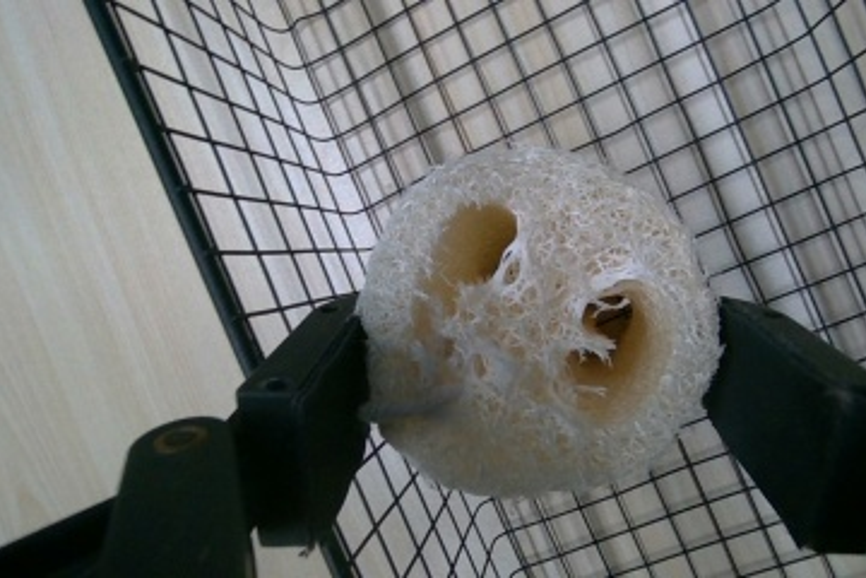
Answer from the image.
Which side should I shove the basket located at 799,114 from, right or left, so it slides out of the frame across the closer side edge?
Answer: Left.
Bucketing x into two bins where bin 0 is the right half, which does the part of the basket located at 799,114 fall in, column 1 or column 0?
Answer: Column 0.
